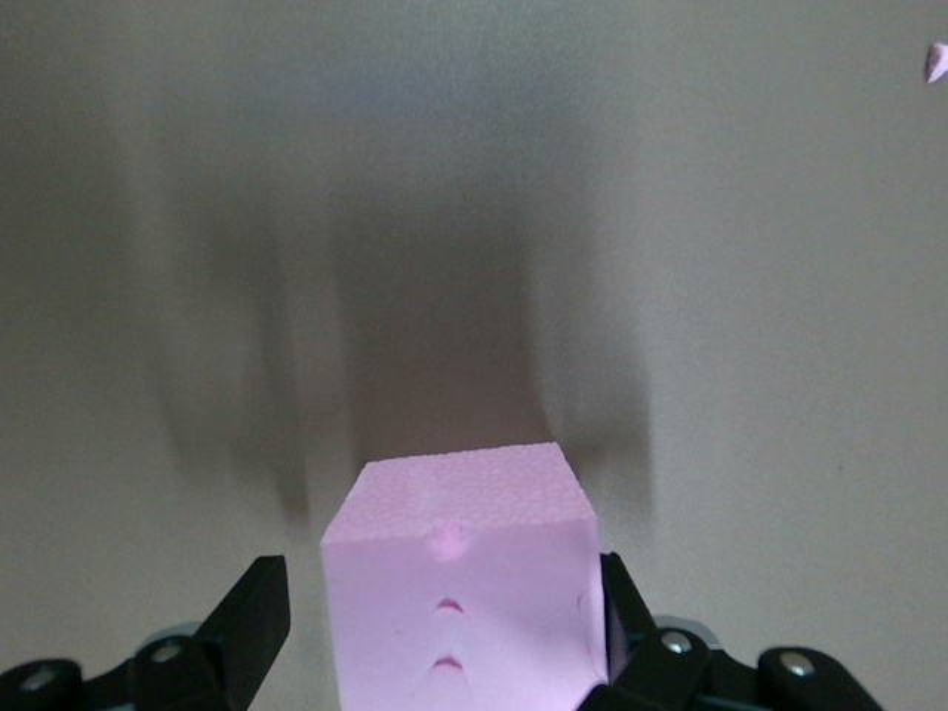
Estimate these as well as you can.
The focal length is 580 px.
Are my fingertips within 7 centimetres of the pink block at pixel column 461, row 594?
Yes

